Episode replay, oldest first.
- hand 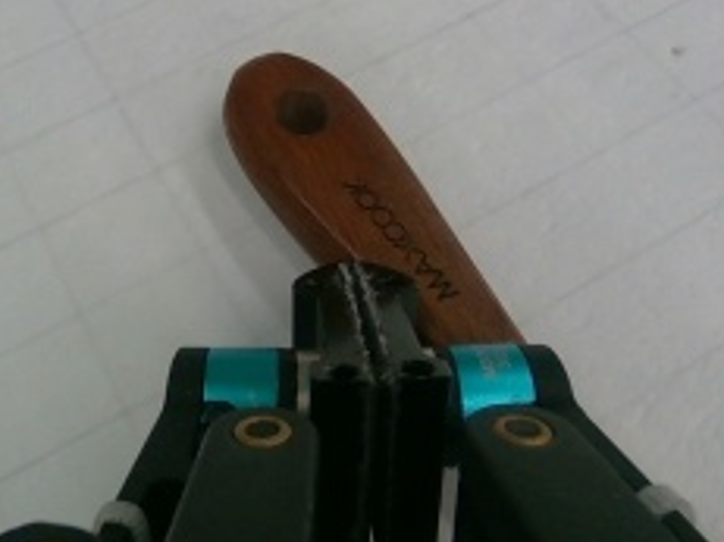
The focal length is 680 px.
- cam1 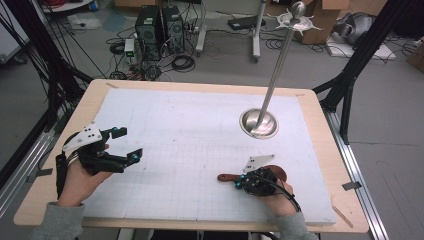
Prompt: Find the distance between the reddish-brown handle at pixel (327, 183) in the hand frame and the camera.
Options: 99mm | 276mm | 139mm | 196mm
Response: 99mm

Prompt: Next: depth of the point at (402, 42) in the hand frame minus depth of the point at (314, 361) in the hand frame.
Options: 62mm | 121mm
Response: 62mm

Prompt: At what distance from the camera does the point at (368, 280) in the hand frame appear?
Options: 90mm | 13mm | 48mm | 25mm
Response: 90mm

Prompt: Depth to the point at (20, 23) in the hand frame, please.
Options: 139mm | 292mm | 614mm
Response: 139mm

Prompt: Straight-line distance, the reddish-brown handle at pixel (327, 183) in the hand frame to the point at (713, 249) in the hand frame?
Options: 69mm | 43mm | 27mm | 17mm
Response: 69mm

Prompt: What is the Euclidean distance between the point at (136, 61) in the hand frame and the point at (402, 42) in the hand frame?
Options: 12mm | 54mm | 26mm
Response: 54mm

